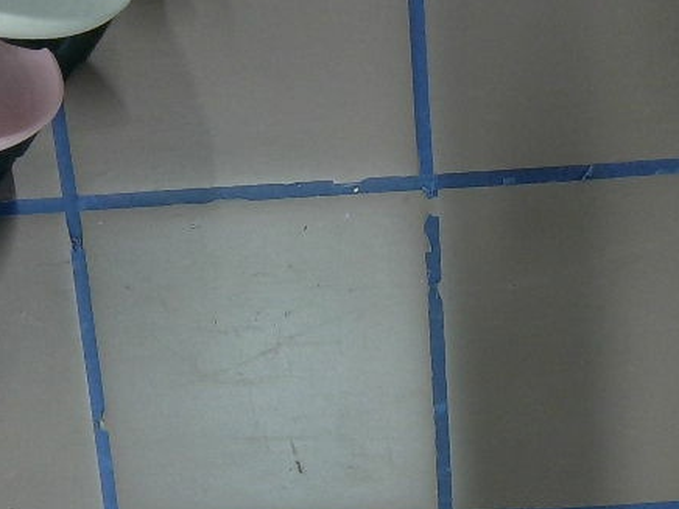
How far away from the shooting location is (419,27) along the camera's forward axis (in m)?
0.467

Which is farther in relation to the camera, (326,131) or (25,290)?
(25,290)

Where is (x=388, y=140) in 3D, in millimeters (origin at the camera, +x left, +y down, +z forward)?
(-32, -74, 477)

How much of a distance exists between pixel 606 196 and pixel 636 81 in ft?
0.245

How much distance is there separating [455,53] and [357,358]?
212 mm

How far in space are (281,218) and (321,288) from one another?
0.054 metres

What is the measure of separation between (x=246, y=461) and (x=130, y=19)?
0.306 metres

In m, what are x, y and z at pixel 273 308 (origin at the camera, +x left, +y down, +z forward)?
(0.045, 0.038, 0.498)

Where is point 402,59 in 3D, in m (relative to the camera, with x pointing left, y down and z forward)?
(-0.041, -0.125, 0.470)

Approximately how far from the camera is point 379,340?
0.493 m

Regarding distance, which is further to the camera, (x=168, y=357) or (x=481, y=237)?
(x=168, y=357)

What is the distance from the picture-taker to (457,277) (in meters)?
0.483

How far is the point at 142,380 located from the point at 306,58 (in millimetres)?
246

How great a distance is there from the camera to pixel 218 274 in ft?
1.636

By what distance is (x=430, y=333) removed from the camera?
0.489 metres

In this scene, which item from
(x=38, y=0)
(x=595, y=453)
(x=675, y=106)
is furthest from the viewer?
(x=595, y=453)

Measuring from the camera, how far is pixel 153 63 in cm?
48.7

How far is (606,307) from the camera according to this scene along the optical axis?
47.4cm

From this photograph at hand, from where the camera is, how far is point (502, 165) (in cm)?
47.1

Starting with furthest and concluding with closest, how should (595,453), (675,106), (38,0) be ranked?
1. (595,453)
2. (675,106)
3. (38,0)

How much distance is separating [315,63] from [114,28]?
130 mm

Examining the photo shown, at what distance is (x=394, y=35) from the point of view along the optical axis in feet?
1.540
